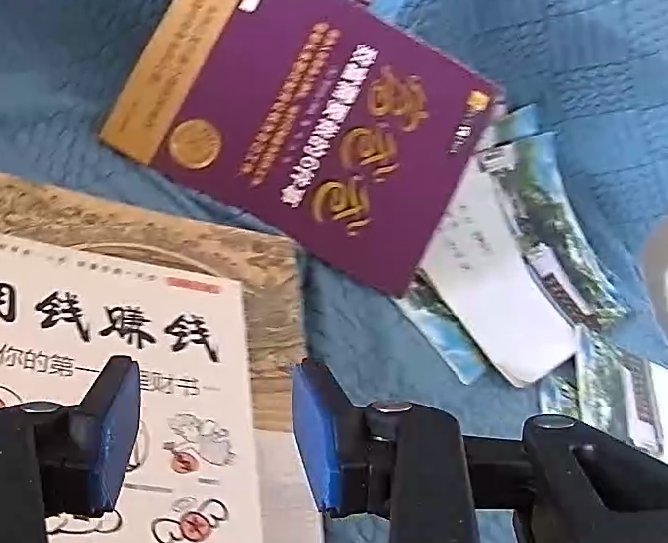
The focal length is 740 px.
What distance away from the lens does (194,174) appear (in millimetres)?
444

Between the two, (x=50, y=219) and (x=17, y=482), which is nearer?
(x=17, y=482)

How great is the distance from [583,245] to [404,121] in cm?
24.4

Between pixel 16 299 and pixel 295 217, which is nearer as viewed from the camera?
pixel 16 299

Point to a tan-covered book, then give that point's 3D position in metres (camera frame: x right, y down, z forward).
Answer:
(276,295), at (-0.032, 0.013, 0.417)

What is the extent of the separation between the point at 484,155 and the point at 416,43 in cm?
13.9

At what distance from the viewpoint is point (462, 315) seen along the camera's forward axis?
502 mm

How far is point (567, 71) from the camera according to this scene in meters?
0.547

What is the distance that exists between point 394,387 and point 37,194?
229 mm

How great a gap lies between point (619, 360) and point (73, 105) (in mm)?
440

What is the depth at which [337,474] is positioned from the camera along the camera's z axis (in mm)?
105

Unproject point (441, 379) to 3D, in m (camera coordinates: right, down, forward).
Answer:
(0.067, 0.067, 0.459)

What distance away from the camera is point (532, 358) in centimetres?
50.9

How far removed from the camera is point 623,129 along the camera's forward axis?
1.943 ft

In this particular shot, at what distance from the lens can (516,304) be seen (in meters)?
0.538

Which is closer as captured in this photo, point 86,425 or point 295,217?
point 86,425

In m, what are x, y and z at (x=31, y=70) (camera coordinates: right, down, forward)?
(-0.194, -0.129, 0.444)

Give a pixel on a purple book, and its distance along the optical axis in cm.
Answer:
(307,126), 45.5 cm

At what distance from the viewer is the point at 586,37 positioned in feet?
1.685

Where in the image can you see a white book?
(99, 343)
